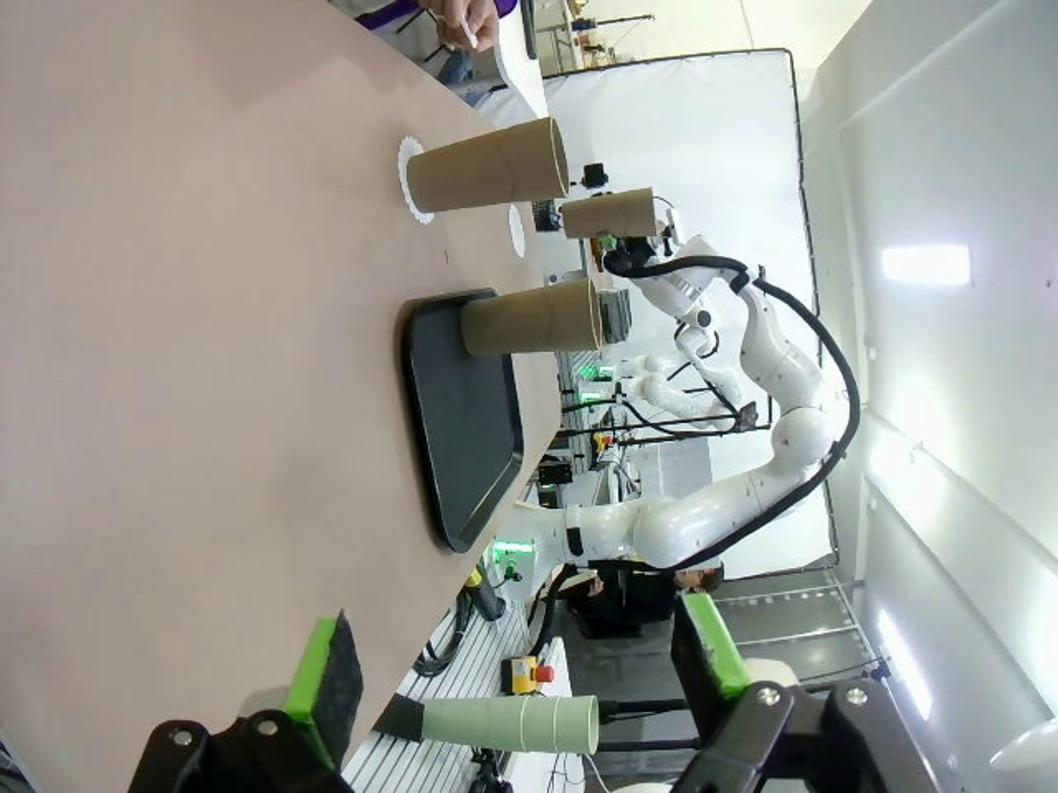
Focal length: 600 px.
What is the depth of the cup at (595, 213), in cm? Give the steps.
True span ≈ 15.4 cm
Opposite edges: (562, 214), (653, 212)
Apparent span = sqrt((653 - 562)^2 + (214 - 212)^2) = 91 px
Depth = focal length * true span / apparent span = 600 * 15.4 / 91 = 101.5 cm
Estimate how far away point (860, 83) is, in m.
2.840
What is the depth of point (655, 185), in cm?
340.2
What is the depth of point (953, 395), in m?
2.447
